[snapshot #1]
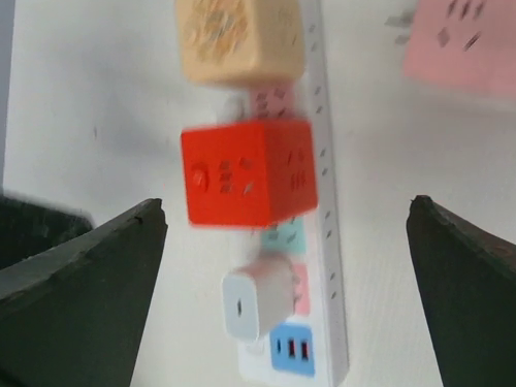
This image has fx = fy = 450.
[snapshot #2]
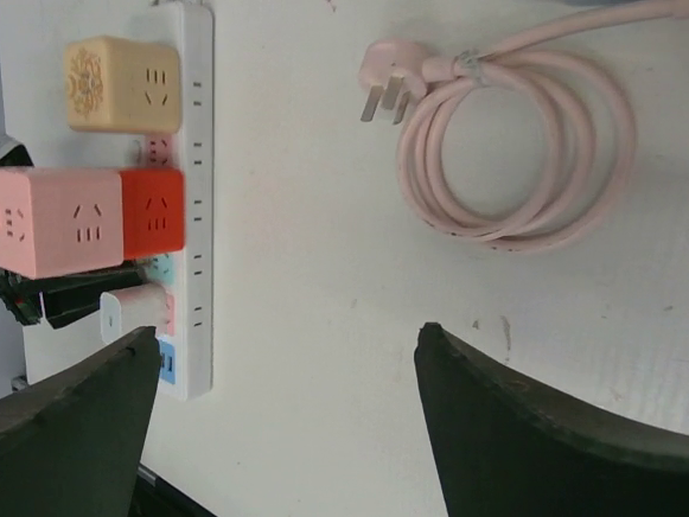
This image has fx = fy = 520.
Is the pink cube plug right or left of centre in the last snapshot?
left

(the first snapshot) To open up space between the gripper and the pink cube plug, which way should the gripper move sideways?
left

